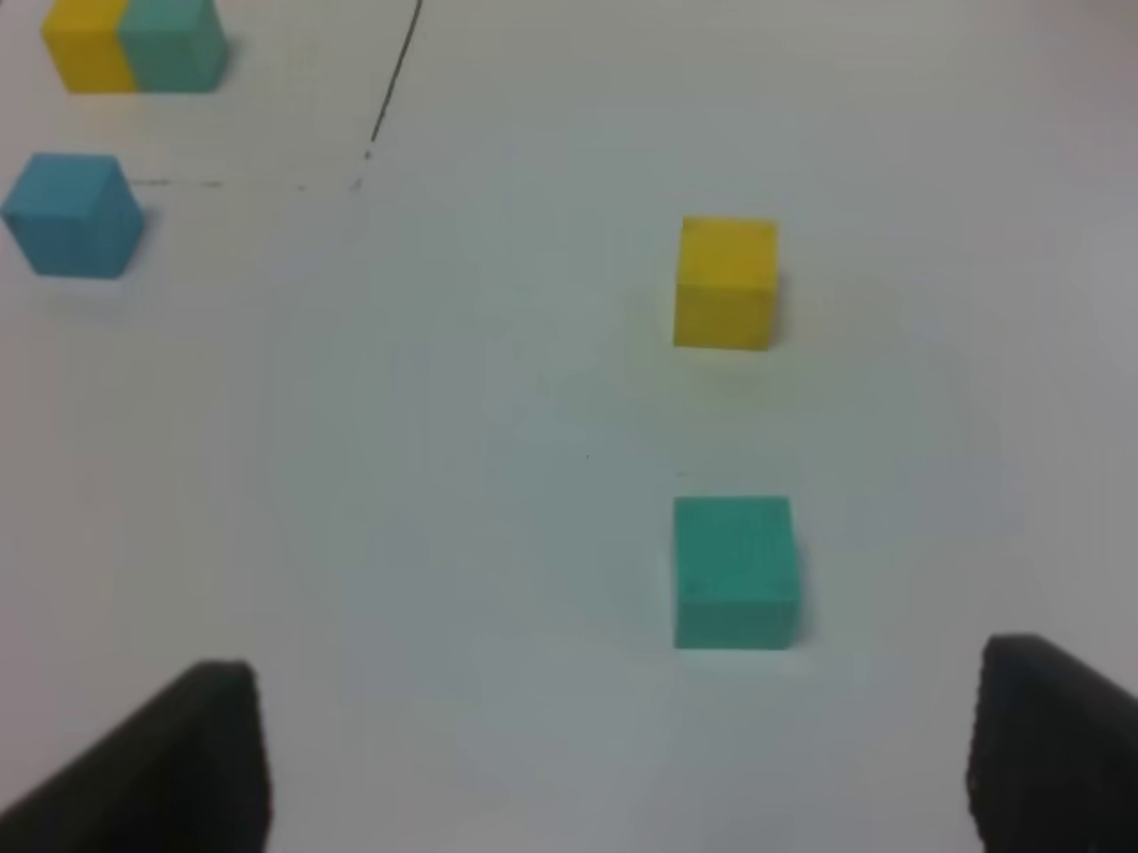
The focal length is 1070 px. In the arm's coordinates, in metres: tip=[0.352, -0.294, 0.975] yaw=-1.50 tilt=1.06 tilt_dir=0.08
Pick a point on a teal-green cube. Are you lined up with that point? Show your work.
Teal-green cube: at (733, 569)
Where the gripper would land if it went straight down: below the image
Error right in the image ≈ 0.048 m
Error up in the image ≈ 0.137 m
Image right, in the arm's axes = (cos(yaw), sin(yaw)) = (cos(-1.50), sin(-1.50)) = (0.071, -0.997)
Image up, in the arm's axes = (-sin(yaw), cos(yaw)) = (0.997, 0.071)
Move = error right * image right + error up * image up = 0.048 * (0.071, -0.997) + 0.137 * (0.997, 0.071) = (0.140, -0.038) m
New position = tip + move = (0.352, -0.294) + (0.140, -0.038) = (0.492, -0.332) m
Distance to move = sqrt(0.140^2 + (-0.038)^2) = 0.145 m
Lined up (within 0.02 m)? 0.145 >= 0.02, so no
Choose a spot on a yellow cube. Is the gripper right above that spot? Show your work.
Yellow cube: at (728, 283)
Where the gripper would land if it went straight down: below the image
Error right in the image ≈ 0.058 m
Error up in the image ≈ 0.270 m
Image right, in the arm's axes = (cos(yaw), sin(yaw)) = (cos(-1.50), sin(-1.50)) = (0.071, -0.997)
Image up, in the arm's axes = (-sin(yaw), cos(yaw)) = (0.997, 0.071)
Move = error right * image right + error up * image up = 0.058 * (0.071, -0.997) + 0.270 * (0.997, 0.071) = (0.273, -0.039) m
New position = tip + move = (0.352, -0.294) + (0.273, -0.039) = (0.625, -0.333) m
Distance to move = sqrt(0.273^2 + (-0.039)^2) = 0.276 m
Lined up (within 0.02 m)? 0.276 >= 0.02, so no
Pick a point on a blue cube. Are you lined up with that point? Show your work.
Blue cube: at (72, 214)
Where the gripper would land if it went straight down: below the image
Error right in the image ≈ -0.227 m
Error up in the image ≈ 0.326 m
Image right, in the arm's axes = (cos(yaw), sin(yaw)) = (cos(-1.50), sin(-1.50)) = (0.071, -0.997)
Image up, in the arm's axes = (-sin(yaw), cos(yaw)) = (0.997, 0.071)
Move = error right * image right + error up * image up = -0.227 * (0.071, -0.997) + 0.326 * (0.997, 0.071) = (0.309, 0.249) m
New position = tip + move = (0.352, -0.294) + (0.309, 0.249) = (0.661, -0.045) m
Distance to move = sqrt(0.309^2 + 0.249^2) = 0.397 m
Lined up (within 0.02 m)? 0.397 >= 0.02, so no
